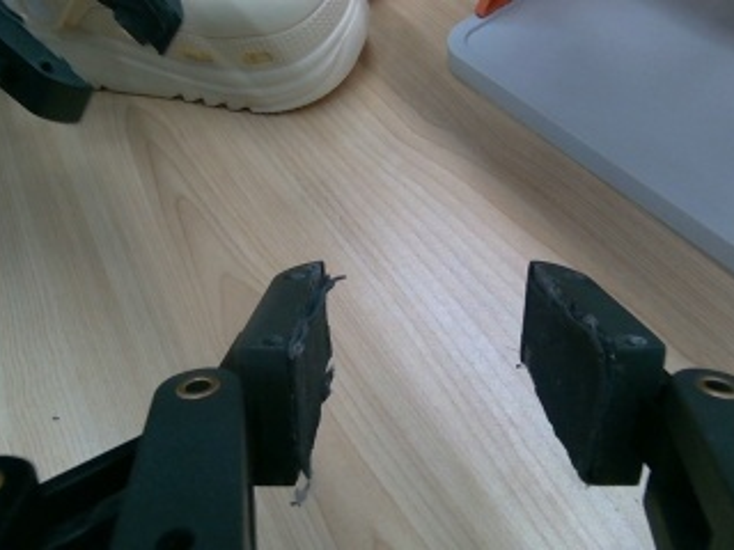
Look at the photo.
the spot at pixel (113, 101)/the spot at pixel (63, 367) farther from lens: spot at pixel (113, 101)
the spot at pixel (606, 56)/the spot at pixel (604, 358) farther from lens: spot at pixel (606, 56)
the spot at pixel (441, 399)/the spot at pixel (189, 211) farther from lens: spot at pixel (189, 211)
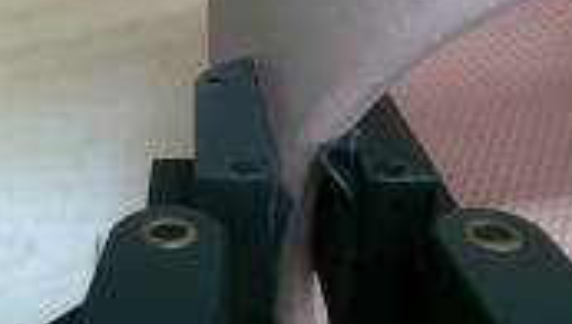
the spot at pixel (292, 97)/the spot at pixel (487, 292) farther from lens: spot at pixel (292, 97)
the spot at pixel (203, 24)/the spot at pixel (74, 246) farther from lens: spot at pixel (203, 24)
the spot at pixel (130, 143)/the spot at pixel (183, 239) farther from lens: spot at pixel (130, 143)
